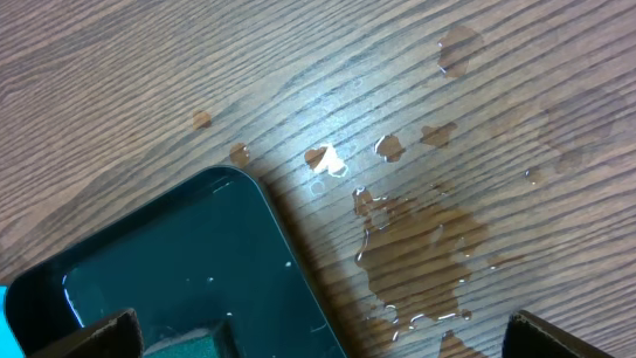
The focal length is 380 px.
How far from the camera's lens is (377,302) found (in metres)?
0.240

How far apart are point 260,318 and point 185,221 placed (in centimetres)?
8.1

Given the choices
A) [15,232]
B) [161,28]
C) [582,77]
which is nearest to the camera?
[582,77]

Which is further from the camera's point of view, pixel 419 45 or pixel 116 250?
pixel 116 250

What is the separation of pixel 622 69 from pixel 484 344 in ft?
0.590

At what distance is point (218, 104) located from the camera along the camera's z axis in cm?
24.9

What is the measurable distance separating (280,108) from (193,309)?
0.480 feet

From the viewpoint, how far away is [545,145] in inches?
8.71

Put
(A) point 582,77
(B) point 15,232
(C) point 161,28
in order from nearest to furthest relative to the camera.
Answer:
1. (A) point 582,77
2. (C) point 161,28
3. (B) point 15,232

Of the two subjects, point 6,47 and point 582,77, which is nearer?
point 582,77

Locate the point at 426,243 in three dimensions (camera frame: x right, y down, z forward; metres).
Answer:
(0.067, 0.040, 0.234)

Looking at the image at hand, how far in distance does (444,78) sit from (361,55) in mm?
52

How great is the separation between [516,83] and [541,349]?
0.184 m

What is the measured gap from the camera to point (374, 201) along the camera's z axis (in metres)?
0.237

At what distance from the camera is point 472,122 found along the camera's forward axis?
8.92 inches

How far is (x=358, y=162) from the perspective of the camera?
0.780 feet

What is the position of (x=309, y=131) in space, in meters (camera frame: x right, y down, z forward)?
(-0.005, -0.030, 0.241)

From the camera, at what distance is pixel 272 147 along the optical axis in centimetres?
24.5

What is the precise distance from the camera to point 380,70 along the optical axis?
0.765 feet

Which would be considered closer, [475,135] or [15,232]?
[475,135]

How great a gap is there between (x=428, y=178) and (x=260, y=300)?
0.436ft

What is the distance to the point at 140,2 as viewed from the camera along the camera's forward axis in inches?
9.98

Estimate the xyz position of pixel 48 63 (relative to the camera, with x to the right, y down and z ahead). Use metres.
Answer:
(-0.187, -0.080, 0.265)
